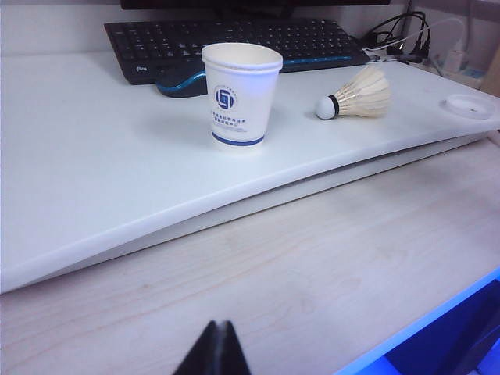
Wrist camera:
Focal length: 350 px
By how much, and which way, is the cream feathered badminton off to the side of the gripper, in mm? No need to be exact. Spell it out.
One hundred thirty-seven millimetres right
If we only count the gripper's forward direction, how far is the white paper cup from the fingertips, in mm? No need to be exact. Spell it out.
Two hundred thirty-five millimetres
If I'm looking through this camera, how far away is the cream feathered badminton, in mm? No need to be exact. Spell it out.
Four hundred thirty-two millimetres
